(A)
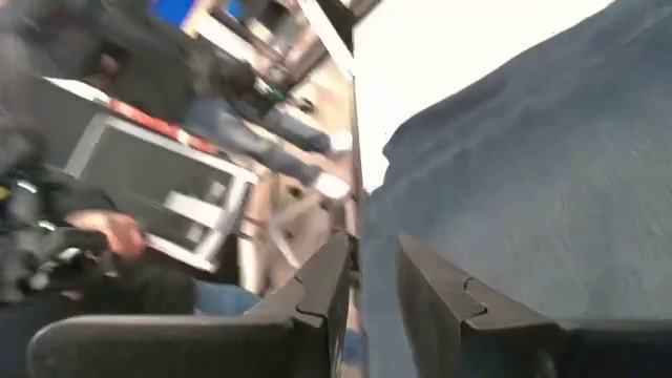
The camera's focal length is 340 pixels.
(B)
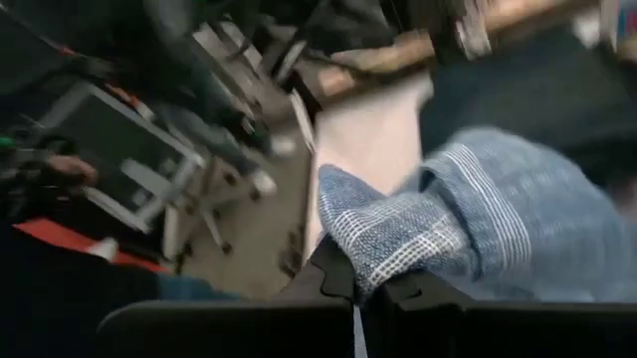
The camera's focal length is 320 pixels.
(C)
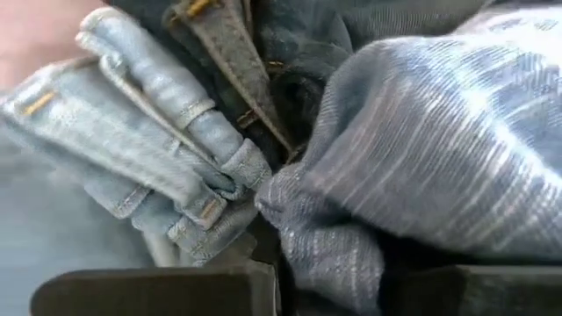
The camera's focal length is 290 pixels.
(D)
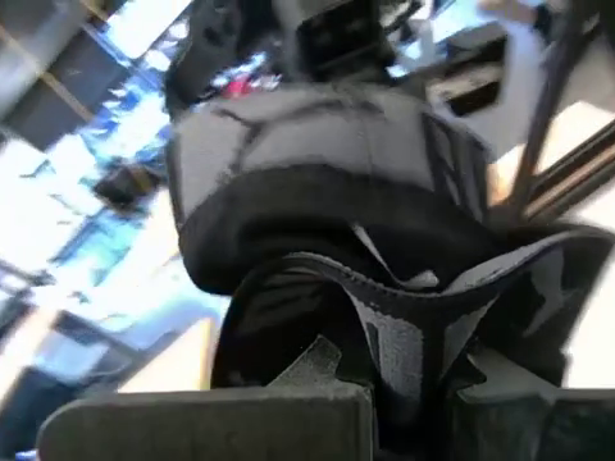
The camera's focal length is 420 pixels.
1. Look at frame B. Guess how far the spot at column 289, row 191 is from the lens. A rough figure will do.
That's 2.0m.
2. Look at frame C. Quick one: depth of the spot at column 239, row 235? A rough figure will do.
Maybe 0.1m.
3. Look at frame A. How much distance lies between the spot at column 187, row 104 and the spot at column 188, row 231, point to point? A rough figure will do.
Roughly 0.6m.
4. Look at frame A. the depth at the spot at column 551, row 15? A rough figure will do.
Maybe 0.3m.
